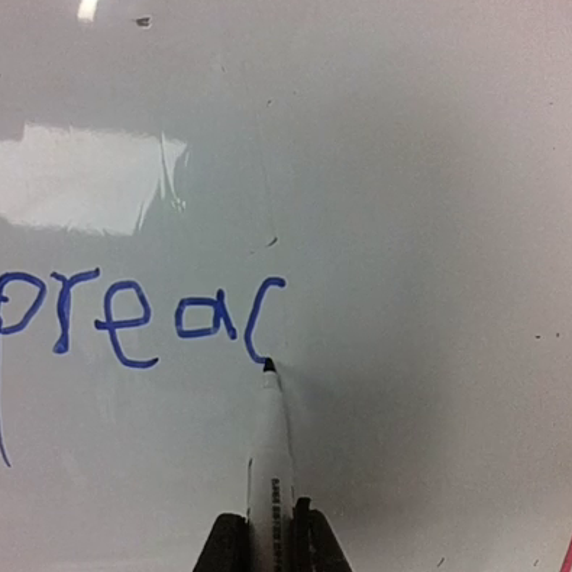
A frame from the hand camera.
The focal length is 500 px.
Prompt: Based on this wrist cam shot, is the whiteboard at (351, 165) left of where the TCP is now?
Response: No.

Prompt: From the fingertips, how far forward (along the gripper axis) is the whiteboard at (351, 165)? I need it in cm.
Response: 6.8 centimeters.

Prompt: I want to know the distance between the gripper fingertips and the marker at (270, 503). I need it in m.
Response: About 0.009 meters straight-line.

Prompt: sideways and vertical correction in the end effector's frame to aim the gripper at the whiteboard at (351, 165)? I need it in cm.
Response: It's 2.0 centimeters to the right and 5.8 centimeters up in the gripper's frame.

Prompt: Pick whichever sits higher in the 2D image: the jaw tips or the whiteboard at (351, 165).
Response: The whiteboard at (351, 165) is higher in the 2D image.

